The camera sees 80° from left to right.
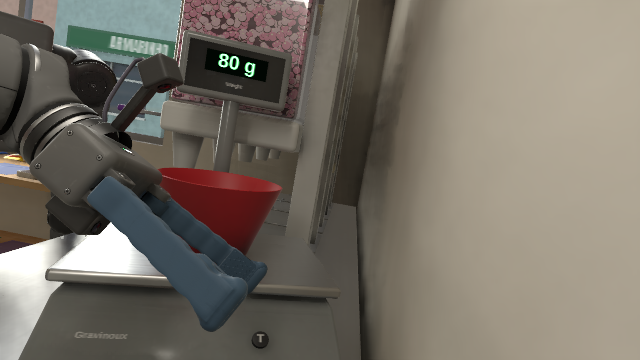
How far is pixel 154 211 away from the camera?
1.107 ft

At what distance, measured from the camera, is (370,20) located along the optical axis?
6.305 ft

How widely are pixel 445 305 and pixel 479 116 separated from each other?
4.51 inches

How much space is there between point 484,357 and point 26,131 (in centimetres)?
32.8

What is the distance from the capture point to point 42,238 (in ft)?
6.92

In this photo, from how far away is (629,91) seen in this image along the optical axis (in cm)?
10.2

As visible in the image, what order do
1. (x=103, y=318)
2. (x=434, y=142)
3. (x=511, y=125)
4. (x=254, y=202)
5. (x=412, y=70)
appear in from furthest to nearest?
(x=412, y=70) → (x=254, y=202) → (x=103, y=318) → (x=434, y=142) → (x=511, y=125)

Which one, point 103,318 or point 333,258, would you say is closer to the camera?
point 103,318

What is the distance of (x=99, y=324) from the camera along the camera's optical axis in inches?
14.39

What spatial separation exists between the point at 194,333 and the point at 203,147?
69.73 inches

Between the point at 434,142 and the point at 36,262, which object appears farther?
the point at 36,262

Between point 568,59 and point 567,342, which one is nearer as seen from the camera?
point 567,342

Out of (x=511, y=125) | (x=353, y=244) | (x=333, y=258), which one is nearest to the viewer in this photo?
(x=511, y=125)

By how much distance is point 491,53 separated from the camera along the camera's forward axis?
8.87 inches

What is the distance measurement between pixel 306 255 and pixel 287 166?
1.46 metres

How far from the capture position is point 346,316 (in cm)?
63.6

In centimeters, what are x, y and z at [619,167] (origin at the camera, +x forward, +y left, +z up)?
(10.1, -7.9, 0.3)

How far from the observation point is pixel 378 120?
1.42 meters

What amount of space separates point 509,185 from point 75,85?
3.124ft

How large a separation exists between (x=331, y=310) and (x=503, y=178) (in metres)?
0.33

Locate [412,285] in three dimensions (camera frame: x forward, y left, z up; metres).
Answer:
(0.326, -0.079, -0.091)

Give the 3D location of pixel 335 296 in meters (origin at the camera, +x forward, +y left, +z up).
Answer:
(0.465, -0.019, -0.143)

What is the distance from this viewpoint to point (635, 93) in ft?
0.33
